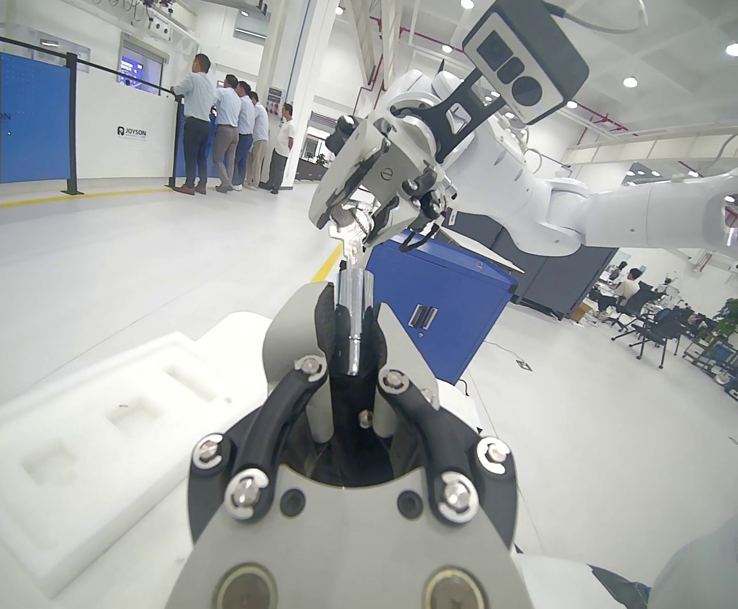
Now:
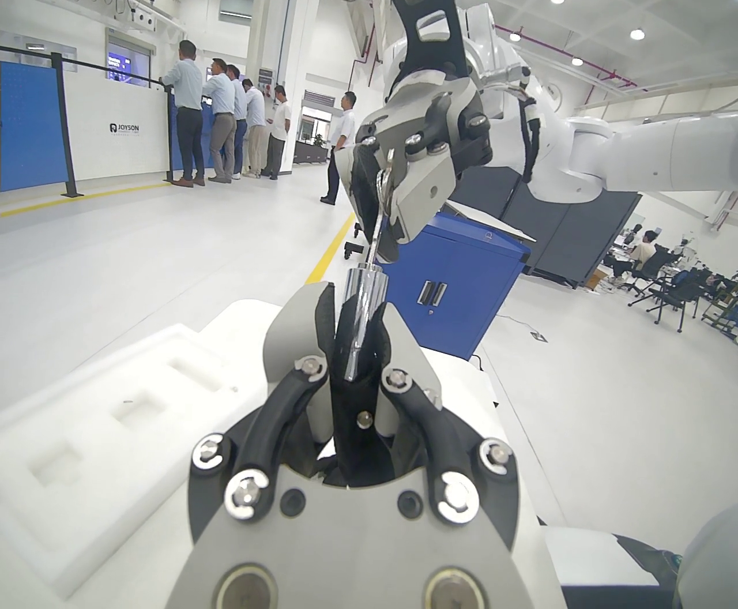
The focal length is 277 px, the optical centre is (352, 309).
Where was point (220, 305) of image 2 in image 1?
[212, 314]
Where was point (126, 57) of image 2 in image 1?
[139, 62]
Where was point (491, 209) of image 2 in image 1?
[482, 239]
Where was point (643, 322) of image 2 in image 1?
[625, 356]
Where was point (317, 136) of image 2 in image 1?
[320, 155]
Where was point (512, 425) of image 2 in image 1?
hidden
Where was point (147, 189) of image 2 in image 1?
[148, 193]
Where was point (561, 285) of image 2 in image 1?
[547, 315]
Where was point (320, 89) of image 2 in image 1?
[326, 111]
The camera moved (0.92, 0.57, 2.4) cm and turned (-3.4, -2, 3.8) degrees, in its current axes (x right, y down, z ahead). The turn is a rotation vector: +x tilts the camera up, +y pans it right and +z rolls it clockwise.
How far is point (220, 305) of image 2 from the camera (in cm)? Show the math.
Same point in image 1: (212, 314)
Lens distortion: small
Corrected for the turn = (212, 314) rotated by (3.4, 2, -3.8) degrees = (224, 306)
Disparity in x = 224 - 220 = 4 px, too small to triangulate
Estimated depth ≈ 161.9 cm
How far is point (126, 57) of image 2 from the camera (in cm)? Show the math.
Same point in image 1: (139, 62)
Lens distortion: too large to triangulate
Estimated depth ≈ 433.6 cm
